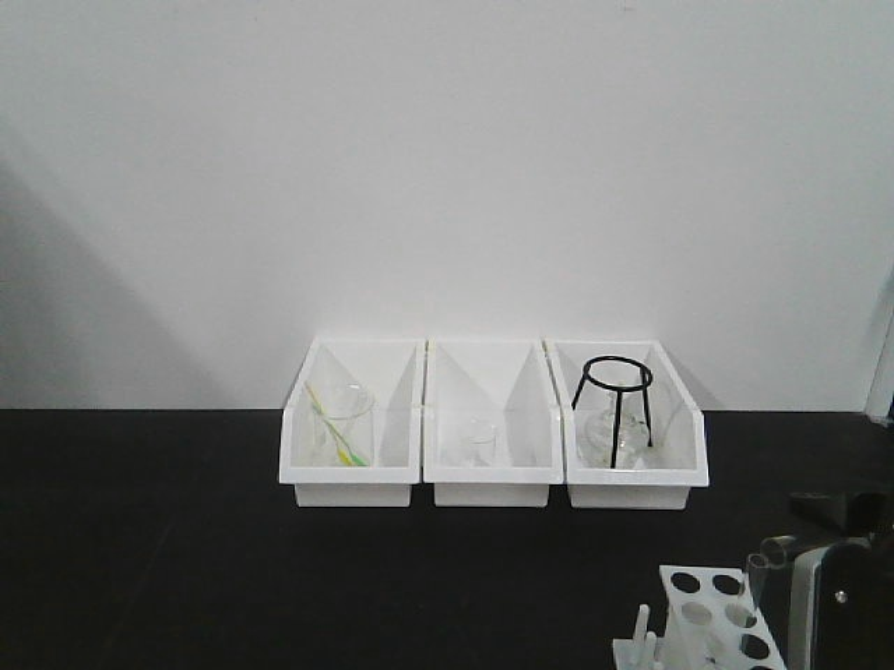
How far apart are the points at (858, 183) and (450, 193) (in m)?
0.502
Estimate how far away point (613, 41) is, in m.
0.787
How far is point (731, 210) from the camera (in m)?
0.869
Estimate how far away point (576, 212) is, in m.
0.864
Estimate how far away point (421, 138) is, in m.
0.831
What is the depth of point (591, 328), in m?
0.927
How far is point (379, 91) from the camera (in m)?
0.809
